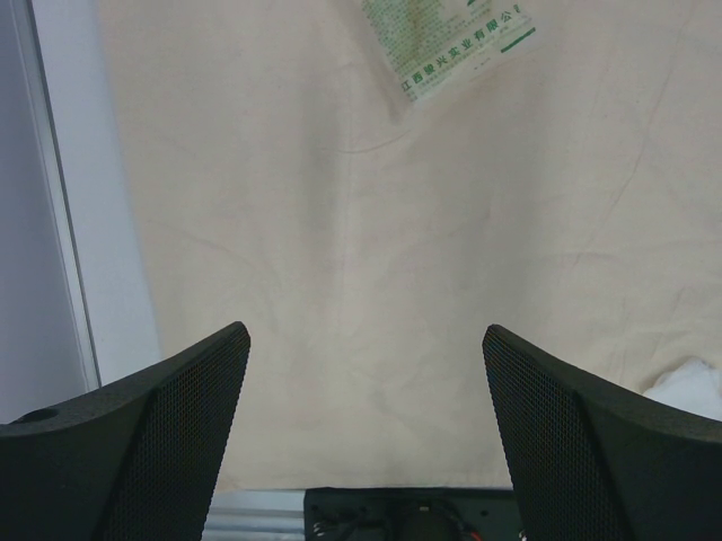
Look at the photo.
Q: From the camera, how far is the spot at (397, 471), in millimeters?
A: Looks like 357 mm.
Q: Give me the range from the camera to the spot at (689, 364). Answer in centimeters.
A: I'd estimate 31.7 cm.
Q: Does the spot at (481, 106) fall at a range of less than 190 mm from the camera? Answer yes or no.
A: No.
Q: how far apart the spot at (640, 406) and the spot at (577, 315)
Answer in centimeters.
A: Estimated: 25.0 cm.
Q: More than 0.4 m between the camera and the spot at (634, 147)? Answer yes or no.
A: No.
